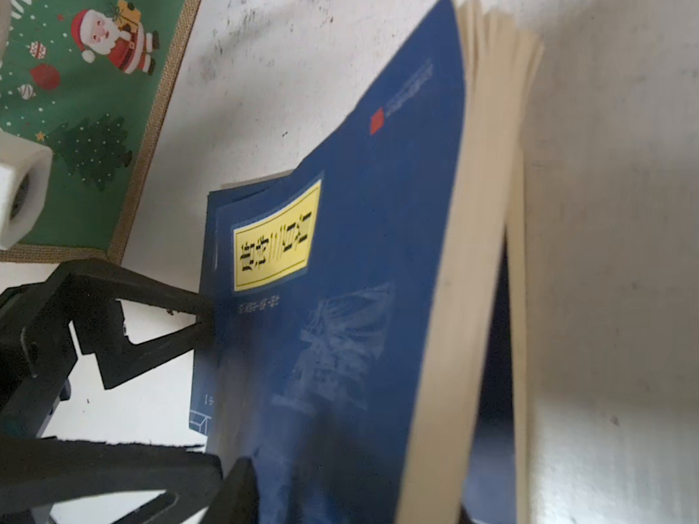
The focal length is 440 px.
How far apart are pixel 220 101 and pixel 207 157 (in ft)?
0.12

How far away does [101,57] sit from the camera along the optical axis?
0.972 feet

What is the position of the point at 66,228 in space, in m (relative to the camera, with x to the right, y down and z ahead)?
(-0.217, -0.024, 0.324)

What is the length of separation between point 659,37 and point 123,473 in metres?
0.22

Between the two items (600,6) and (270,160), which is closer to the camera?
(600,6)

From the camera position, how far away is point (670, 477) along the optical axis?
0.13 meters

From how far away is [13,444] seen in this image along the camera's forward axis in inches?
5.56

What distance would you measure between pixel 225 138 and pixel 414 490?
25.2 cm

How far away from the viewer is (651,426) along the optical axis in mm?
136

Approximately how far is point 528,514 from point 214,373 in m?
0.16

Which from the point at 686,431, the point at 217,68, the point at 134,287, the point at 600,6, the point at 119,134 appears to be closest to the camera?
the point at 686,431

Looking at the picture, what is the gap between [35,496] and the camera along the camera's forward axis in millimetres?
136

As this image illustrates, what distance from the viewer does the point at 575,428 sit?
148 millimetres

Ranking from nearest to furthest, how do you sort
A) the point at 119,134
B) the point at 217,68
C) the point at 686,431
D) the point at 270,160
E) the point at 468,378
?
the point at 468,378 → the point at 686,431 → the point at 270,160 → the point at 217,68 → the point at 119,134

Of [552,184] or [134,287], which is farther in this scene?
[134,287]

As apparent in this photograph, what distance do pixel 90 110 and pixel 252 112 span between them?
13.6 centimetres

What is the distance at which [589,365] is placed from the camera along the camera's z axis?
146mm

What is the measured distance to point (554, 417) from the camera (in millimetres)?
151

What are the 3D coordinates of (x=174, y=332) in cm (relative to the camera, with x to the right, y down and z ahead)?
(-10.2, 3.7, 25.5)

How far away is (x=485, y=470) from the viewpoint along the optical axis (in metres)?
0.16

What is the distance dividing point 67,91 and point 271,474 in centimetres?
29.7

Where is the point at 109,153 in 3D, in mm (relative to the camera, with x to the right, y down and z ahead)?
(-185, -78, 325)

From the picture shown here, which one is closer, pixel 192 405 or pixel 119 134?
pixel 192 405
